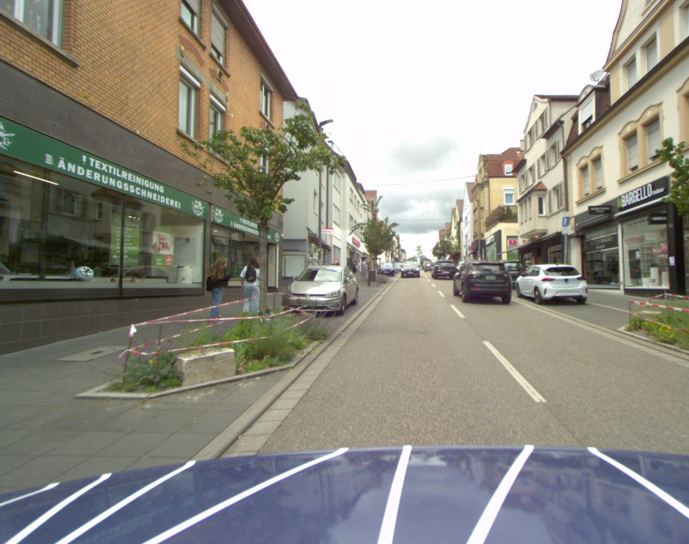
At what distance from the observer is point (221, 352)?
5.65 m

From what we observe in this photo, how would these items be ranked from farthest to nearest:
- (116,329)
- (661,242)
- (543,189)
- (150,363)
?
(543,189), (661,242), (116,329), (150,363)

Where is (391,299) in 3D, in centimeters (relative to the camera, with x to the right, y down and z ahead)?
(227, 122, 1612)

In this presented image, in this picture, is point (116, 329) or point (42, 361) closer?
point (42, 361)

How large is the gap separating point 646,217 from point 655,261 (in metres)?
2.54

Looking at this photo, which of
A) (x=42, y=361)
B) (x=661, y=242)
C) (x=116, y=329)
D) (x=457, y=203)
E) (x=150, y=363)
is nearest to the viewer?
(x=150, y=363)

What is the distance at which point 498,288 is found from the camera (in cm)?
1125

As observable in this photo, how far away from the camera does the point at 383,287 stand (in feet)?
75.3

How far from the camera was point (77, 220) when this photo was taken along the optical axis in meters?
9.41

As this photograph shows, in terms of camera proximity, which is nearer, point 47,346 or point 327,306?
point 47,346

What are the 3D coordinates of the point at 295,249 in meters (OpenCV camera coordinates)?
(-2.55, -1.32, 22.06)

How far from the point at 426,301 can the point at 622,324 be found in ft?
23.9

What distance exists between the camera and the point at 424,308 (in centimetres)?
1249

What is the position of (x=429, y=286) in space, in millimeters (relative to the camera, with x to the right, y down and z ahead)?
(5659, 914, 22398)

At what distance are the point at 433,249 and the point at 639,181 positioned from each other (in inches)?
2259

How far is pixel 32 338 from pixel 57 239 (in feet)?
6.43

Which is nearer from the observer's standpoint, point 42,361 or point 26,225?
point 42,361

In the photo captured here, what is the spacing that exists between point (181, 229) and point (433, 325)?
8.21 m

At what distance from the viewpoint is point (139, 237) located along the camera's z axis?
11.1 meters

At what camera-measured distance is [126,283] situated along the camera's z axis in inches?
422

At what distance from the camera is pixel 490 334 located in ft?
25.4

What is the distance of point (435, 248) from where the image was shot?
2741 inches

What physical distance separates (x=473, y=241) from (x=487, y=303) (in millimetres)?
42292
